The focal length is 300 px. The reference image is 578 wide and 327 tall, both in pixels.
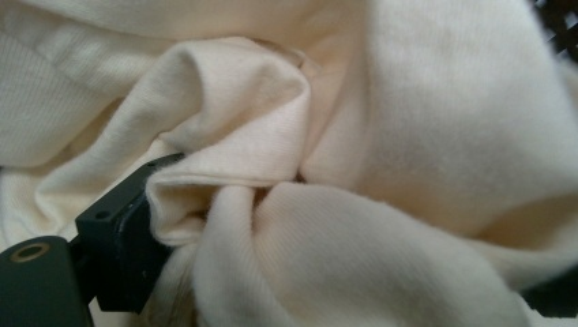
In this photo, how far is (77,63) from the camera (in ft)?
0.304
